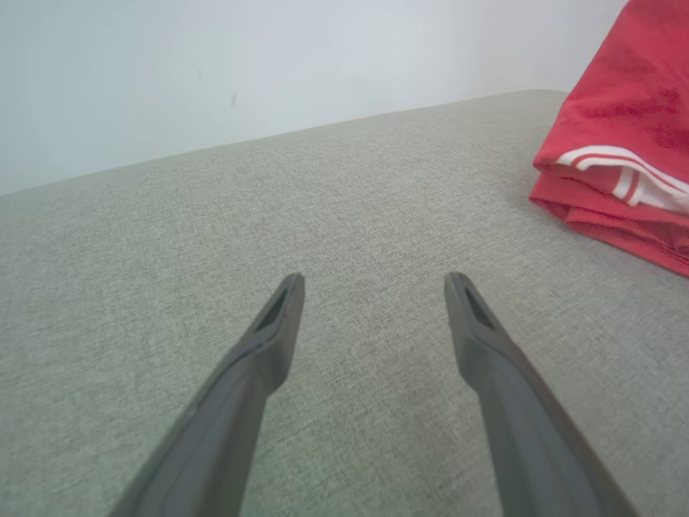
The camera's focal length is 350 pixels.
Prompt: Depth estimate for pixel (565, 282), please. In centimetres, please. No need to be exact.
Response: 17

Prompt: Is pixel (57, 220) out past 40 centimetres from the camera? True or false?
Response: false

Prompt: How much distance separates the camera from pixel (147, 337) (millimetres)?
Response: 146

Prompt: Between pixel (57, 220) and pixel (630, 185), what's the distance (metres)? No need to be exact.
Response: 0.33

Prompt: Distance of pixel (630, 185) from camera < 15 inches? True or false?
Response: true

